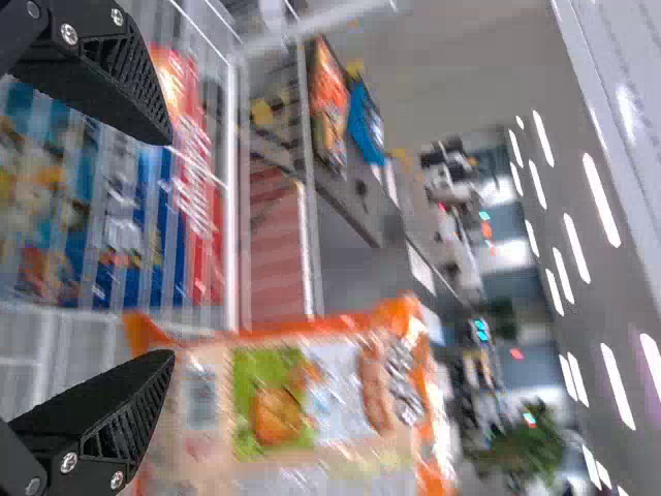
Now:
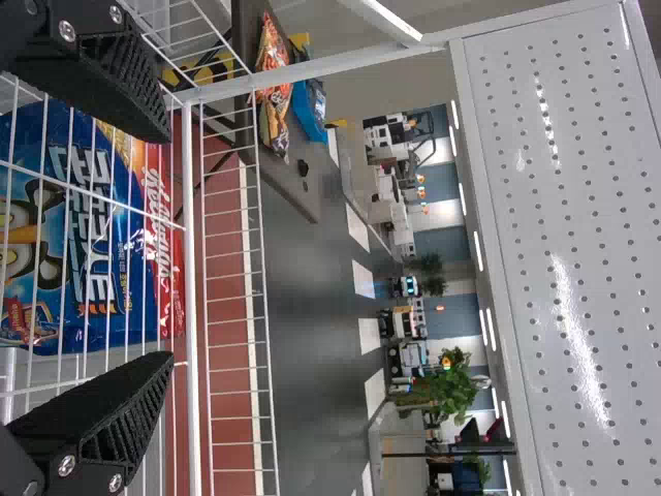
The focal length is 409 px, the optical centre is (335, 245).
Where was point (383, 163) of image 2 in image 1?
[444, 202]
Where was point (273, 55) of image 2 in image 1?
[327, 71]
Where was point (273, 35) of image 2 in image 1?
[325, 53]
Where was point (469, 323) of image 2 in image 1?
[549, 374]
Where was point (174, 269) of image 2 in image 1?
[211, 225]
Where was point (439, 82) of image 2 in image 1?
[500, 100]
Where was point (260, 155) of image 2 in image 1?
[316, 168]
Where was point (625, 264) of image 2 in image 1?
out of view
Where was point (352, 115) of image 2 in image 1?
[410, 142]
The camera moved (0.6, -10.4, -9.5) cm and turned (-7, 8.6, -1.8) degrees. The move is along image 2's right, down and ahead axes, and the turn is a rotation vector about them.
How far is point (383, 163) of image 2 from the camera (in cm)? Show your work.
In image 1: (444, 202)
Lens distortion: small
With the camera's turn undone = (444, 202) rotated by (7, -8.6, 1.8) degrees = (384, 155)
Parallax in y = 155 - 163 = -8 px, too small to triangulate
Estimated depth: about 762.2 cm
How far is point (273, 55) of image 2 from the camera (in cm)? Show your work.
In image 1: (327, 71)
Lens distortion: small
With the camera's turn undone = (327, 71) rotated by (7, -8.6, 1.8) degrees = (269, 4)
Parallax in y = 4 - 55 = -51 px
Pixels from centre = 4 - 245 = -241 px
Depth = (focal length * move down - pixels from centre * move ahead) / parallax = (409 * (-10.4) - (-241) * (-9.5)) / (-51) = (-4253.6 - 2289.5) / (-51) = -6543.1 / (-51) = 128.3 cm
